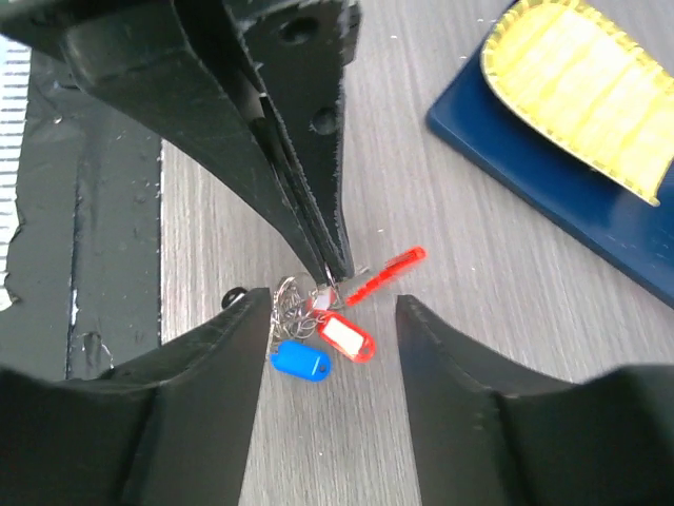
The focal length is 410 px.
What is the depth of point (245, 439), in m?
0.119
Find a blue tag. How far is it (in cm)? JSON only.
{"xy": [293, 358], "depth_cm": 28.5}
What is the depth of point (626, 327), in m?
0.355
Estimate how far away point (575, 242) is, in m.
0.370
